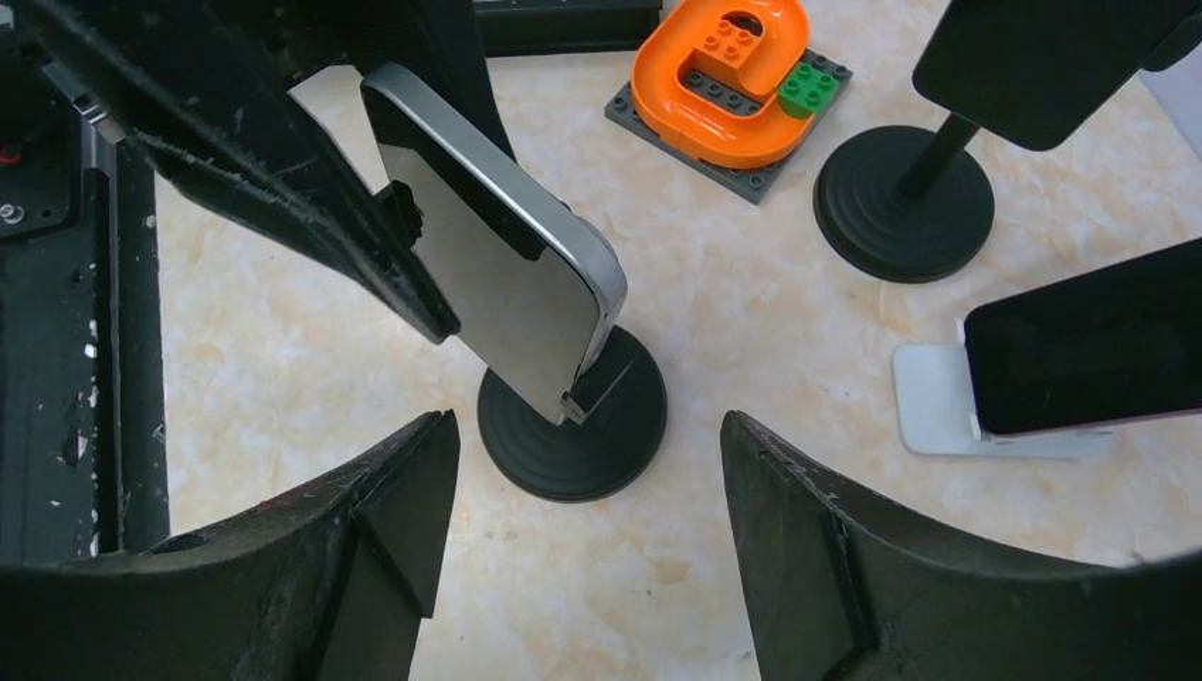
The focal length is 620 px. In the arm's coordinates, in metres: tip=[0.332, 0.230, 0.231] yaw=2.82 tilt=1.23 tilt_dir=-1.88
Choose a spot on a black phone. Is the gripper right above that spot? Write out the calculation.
Black phone: pixel (1083, 348)
Where the gripper would land: (594, 514)
Error right in the picture ≈ 0.225 m
Error up in the picture ≈ 0.065 m
Picture right, in the arm's axes = (cos(yaw), sin(yaw)) = (cos(2.82), sin(2.82)) = (-0.949, 0.316)
Picture up, in the arm's axes = (-sin(yaw), cos(yaw)) = (-0.316, -0.949)
Move = error right · picture right + error up · picture up = 0.225 · (-0.949, 0.316) + 0.065 · (-0.316, -0.949) = (-0.234, 0.009) m
Goal = tip + move = (0.332, 0.230) + (-0.234, 0.009) = (0.098, 0.239) m
Distance to move = √((-0.234)² + 0.009²) = 0.234 m
Lined up (within 0.02 m)? 0.234 ≥ 0.02, so no
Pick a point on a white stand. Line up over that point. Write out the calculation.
White stand: pixel (933, 382)
Where the gripper would land: (594, 514)
Error right in the picture ≈ 0.201 m
Error up in the picture ≈ 0.075 m
Picture right, in the arm's axes = (cos(yaw), sin(yaw)) = (cos(2.82), sin(2.82)) = (-0.949, 0.316)
Picture up, in the arm's axes = (-sin(yaw), cos(yaw)) = (-0.316, -0.949)
Move = error right · picture right + error up · picture up = 0.201 · (-0.949, 0.316) + 0.075 · (-0.316, -0.949) = (-0.214, -0.008) m
Goal = tip + move = (0.332, 0.230) + (-0.214, -0.008) = (0.118, 0.222) m
Distance to move = √((-0.214)² + (-0.008)²) = 0.214 m
Already lined up (within 0.02 m)? 0.214 ≥ 0.02, so no
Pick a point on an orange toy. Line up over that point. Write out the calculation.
Orange toy: pixel (703, 43)
Where the gripper would land: (594, 514)
Error right in the picture ≈ 0.073 m
Error up in the picture ≈ 0.310 m
Picture right, in the arm's axes = (cos(yaw), sin(yaw)) = (cos(2.82), sin(2.82)) = (-0.949, 0.316)
Picture up, in the arm's axes = (-sin(yaw), cos(yaw)) = (-0.316, -0.949)
Move = error right · picture right + error up · picture up = 0.073 · (-0.949, 0.316) + 0.310 · (-0.316, -0.949) = (-0.167, -0.271) m
Goal = tip + move = (0.332, 0.230) + (-0.167, -0.271) = (0.165, -0.041) m
Distance to move = √((-0.167)² + (-0.271)²) = 0.318 m
Already lined up (within 0.02 m)? 0.318 ≥ 0.02, so no
